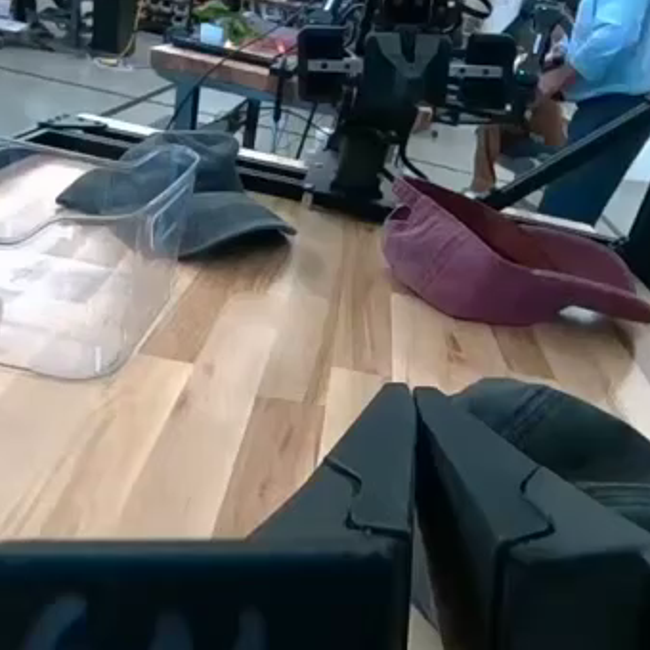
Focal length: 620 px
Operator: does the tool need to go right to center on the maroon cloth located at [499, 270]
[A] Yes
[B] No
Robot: A
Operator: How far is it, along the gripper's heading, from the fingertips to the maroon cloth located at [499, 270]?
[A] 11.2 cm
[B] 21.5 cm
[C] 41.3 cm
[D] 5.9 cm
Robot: C
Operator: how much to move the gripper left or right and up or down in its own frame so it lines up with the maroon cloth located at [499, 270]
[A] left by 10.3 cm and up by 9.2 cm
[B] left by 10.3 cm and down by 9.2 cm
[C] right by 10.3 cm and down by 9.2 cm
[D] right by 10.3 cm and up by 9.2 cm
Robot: C
